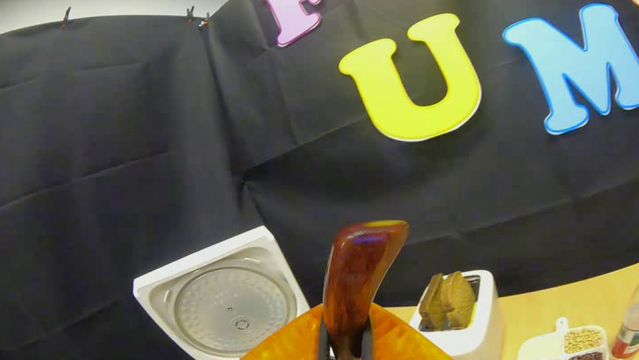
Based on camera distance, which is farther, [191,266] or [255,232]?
[255,232]

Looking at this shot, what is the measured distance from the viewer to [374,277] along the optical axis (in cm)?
9.5

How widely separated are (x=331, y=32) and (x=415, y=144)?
430 mm

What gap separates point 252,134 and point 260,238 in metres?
0.600

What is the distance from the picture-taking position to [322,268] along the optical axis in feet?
2.877

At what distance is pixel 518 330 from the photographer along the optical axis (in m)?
0.387

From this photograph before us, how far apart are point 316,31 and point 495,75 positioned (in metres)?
0.513

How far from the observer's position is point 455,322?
1.078 feet

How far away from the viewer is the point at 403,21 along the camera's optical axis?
0.613 meters

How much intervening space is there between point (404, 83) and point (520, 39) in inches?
13.00

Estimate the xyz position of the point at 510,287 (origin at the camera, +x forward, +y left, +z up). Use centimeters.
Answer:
(59.1, -50.0, -32.6)

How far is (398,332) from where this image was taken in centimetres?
10.3

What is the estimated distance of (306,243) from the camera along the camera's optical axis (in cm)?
88.5

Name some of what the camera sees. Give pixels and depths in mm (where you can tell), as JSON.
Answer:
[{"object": "small bottle", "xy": [638, 326]}, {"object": "spoon handle", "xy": [353, 276], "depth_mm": 94}, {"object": "cooker lid", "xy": [220, 303], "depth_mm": 385}, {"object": "white toaster", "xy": [479, 336], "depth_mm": 283}]

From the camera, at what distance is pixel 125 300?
30.85 inches

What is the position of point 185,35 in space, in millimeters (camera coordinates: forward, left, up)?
(1072, 631, 751)

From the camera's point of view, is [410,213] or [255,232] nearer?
[255,232]

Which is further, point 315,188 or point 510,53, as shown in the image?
point 315,188
